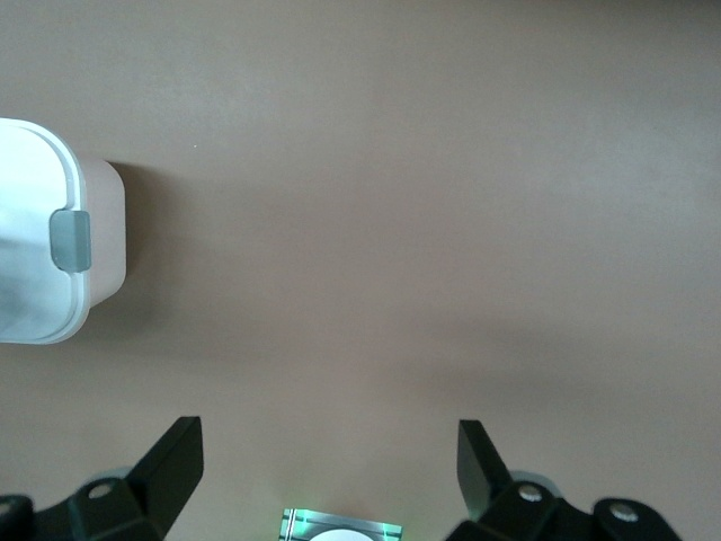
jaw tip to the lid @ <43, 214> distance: 0.439 m.
